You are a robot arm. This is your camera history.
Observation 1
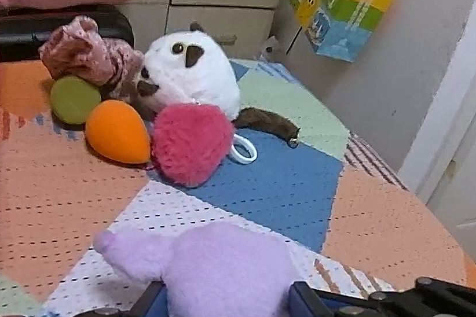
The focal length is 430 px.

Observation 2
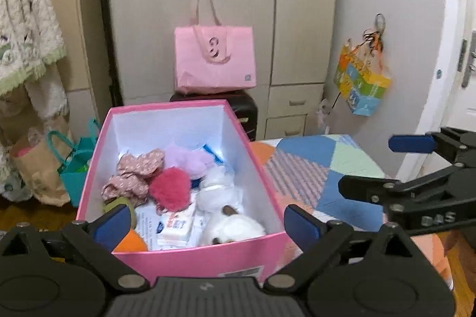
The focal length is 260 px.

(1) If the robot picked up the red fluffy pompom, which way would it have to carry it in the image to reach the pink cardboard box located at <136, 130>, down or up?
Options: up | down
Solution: up
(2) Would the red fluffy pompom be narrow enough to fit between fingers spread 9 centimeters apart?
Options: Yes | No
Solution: Yes
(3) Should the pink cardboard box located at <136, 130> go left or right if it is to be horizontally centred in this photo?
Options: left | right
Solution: right
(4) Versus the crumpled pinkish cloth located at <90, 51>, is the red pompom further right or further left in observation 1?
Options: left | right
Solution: right
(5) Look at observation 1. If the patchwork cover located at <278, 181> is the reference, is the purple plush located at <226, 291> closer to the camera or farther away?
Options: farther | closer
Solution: closer
